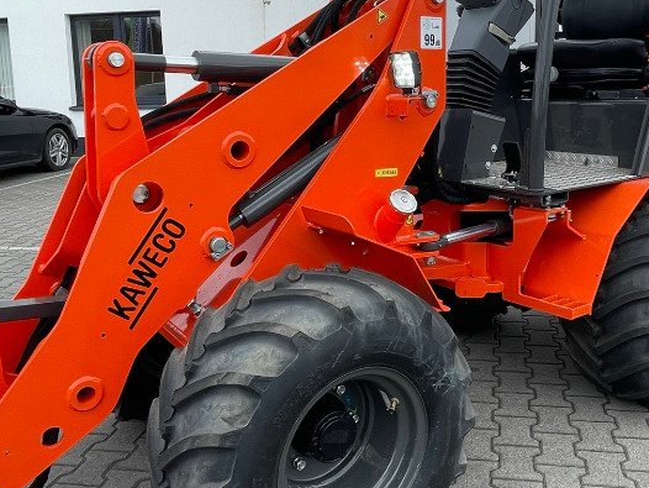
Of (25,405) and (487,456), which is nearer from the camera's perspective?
(25,405)

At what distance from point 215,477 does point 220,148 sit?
967 millimetres

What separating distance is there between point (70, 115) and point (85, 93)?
38.1ft

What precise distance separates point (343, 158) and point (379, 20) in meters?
0.52

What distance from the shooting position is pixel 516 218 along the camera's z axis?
10.4 feet

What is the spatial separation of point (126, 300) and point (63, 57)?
11842 millimetres

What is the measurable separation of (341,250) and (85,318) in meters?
0.89

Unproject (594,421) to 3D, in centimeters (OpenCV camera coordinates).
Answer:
(125, 82, 352)

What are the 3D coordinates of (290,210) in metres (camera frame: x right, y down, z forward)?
(-0.11, -0.12, 2.61)

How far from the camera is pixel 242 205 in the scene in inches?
102

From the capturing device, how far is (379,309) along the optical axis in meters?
2.30

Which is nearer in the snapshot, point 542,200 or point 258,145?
point 258,145

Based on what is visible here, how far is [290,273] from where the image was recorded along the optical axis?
2378 mm

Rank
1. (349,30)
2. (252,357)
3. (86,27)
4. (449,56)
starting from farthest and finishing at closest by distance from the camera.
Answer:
(86,27)
(449,56)
(349,30)
(252,357)

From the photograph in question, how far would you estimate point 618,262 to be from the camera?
3.31 metres

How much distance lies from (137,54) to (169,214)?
538 mm

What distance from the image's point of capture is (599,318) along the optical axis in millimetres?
3324

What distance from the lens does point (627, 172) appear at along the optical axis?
3389 mm

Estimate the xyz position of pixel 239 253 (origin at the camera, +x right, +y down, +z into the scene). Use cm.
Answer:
(-30, 3, 279)

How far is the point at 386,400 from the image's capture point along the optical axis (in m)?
2.54

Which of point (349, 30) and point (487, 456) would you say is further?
point (487, 456)

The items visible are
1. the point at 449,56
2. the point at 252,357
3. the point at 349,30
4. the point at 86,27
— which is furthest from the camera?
the point at 86,27

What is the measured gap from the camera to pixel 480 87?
3.12 metres
